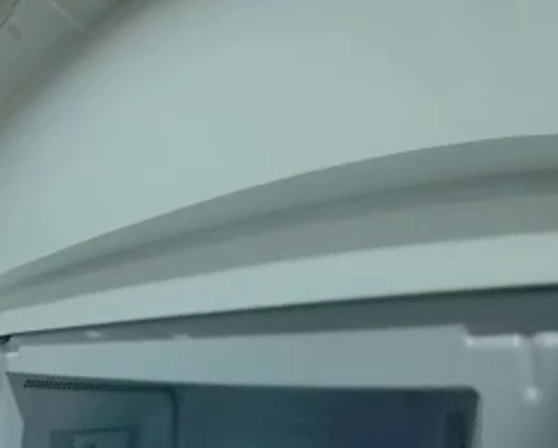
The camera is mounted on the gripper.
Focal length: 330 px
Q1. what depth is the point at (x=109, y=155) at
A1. approx. 1180 millimeters

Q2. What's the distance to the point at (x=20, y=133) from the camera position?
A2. approx. 1659 millimeters

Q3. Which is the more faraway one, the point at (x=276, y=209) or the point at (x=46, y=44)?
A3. the point at (x=46, y=44)

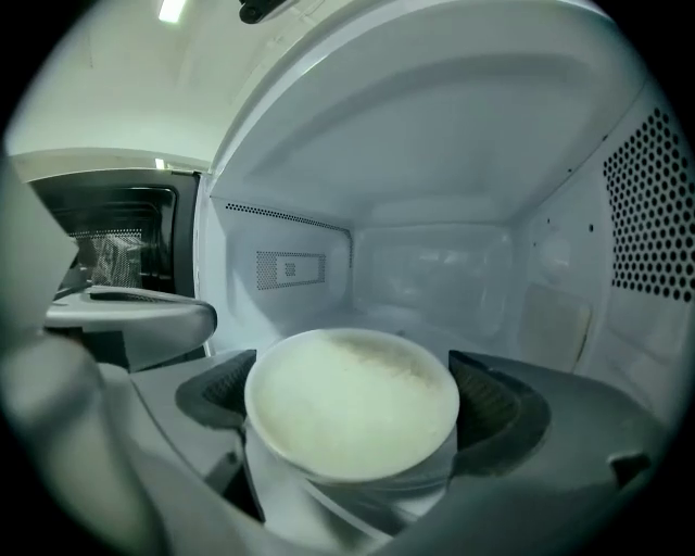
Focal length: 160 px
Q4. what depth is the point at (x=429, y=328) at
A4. approx. 248 millimeters

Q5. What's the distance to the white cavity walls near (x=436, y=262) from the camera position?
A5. approx. 238 millimeters

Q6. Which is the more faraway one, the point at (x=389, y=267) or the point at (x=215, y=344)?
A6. the point at (x=389, y=267)

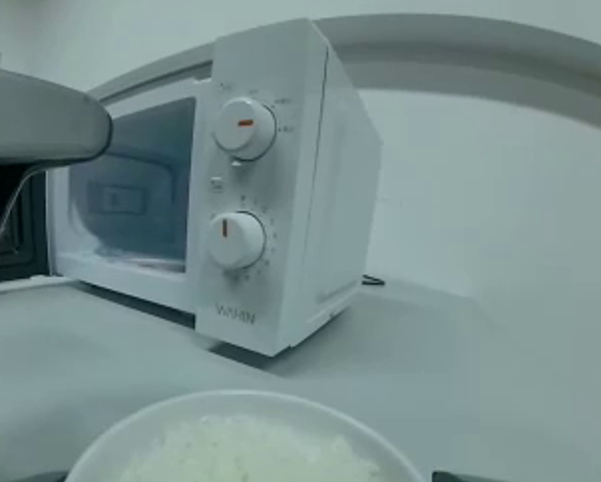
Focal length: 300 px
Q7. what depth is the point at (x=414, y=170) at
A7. approx. 874 millimeters

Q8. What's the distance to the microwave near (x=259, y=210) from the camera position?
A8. approx. 205 millimeters

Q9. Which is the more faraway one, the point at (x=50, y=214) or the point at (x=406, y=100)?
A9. the point at (x=406, y=100)

